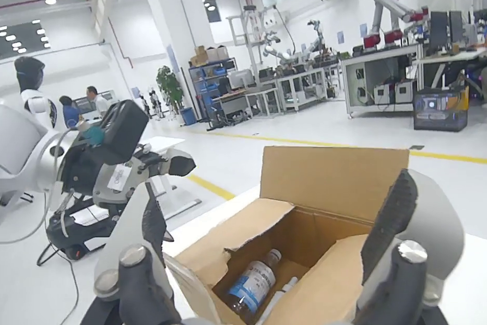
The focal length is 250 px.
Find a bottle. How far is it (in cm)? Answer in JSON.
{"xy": [253, 285], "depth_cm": 45.2}
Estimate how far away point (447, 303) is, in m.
0.400
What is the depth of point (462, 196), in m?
1.564
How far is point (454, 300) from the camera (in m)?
0.400
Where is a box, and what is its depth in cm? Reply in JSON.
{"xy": [320, 199], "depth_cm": 42.0}
